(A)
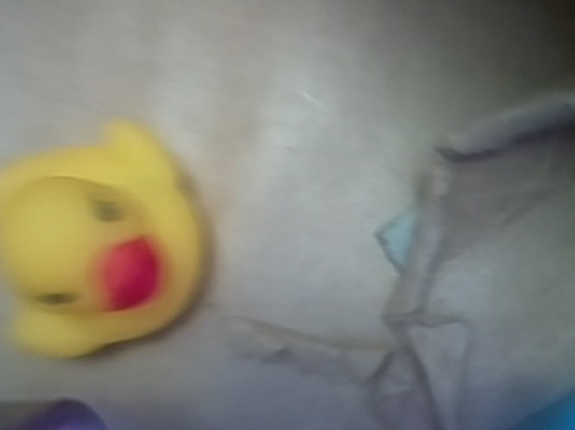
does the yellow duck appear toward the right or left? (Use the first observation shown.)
left

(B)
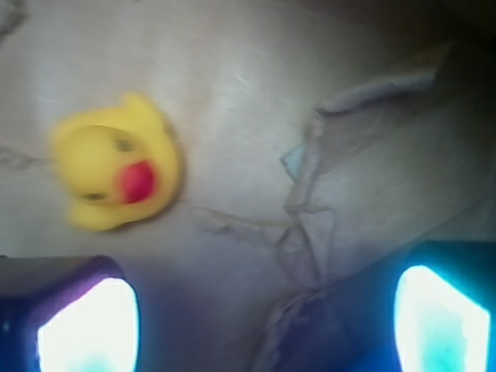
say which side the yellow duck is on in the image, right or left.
left

